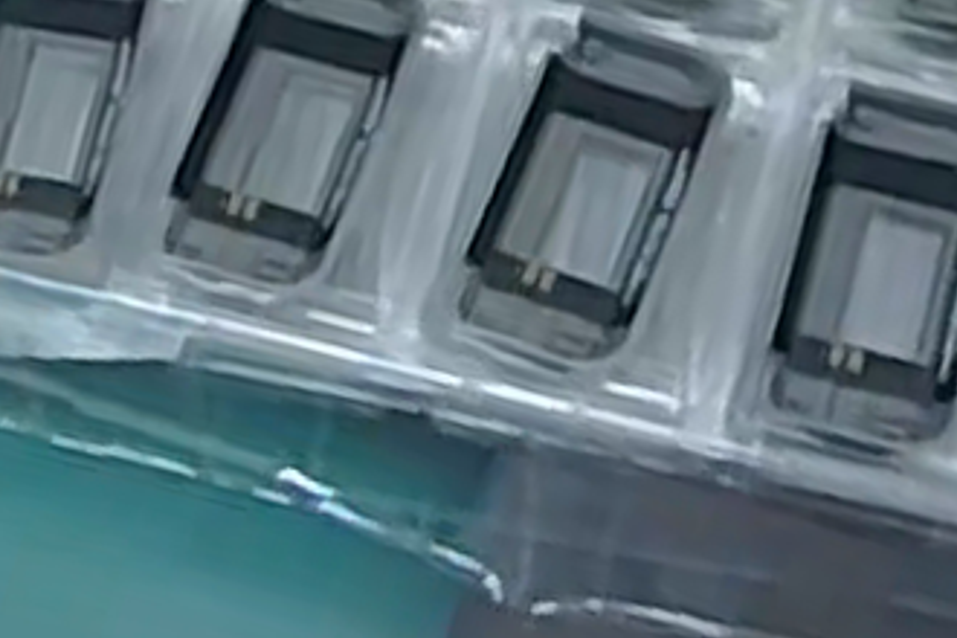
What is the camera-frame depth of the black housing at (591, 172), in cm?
39.4
